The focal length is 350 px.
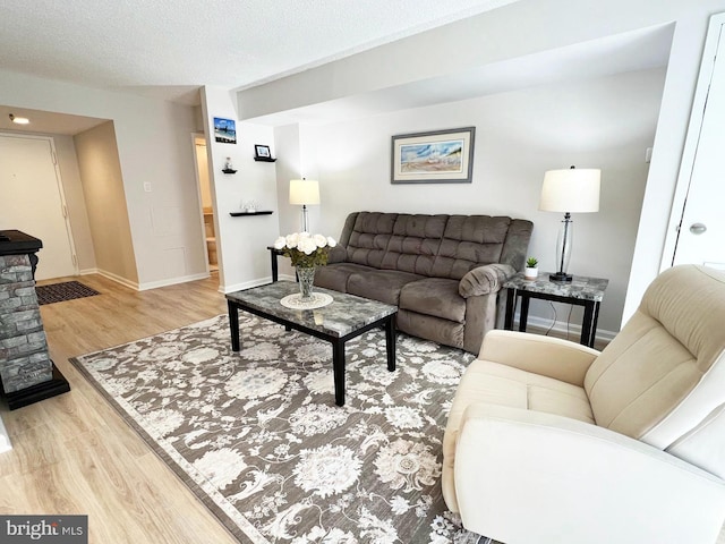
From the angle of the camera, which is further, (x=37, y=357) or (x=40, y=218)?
(x=40, y=218)

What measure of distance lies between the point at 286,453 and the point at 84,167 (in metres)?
5.48

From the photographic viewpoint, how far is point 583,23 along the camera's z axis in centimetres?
200

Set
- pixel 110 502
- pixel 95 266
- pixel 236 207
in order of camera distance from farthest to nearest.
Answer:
pixel 95 266 → pixel 236 207 → pixel 110 502

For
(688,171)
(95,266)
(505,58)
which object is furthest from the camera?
(95,266)

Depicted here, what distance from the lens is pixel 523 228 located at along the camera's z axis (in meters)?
2.93

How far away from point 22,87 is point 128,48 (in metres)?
1.61

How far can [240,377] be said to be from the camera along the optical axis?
2.37 m

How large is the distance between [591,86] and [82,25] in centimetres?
372

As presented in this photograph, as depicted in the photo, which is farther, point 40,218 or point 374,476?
point 40,218

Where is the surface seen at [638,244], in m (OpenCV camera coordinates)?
(1.65, -0.17, 2.11)

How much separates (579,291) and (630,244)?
0.79 meters

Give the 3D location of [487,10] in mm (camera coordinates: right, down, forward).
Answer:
(807, -1684, 2270)

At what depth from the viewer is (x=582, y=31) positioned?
201 cm

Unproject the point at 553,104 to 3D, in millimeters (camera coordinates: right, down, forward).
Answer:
(1542, -1350, 2844)

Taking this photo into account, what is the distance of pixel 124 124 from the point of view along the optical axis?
13.6 feet

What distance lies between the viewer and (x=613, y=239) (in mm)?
2746

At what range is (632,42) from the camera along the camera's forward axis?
2.03m

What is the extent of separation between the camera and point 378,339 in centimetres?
296

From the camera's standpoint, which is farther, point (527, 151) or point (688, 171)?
point (527, 151)

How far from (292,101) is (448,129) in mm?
1579

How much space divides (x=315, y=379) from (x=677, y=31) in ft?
9.21

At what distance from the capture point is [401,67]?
2.71m
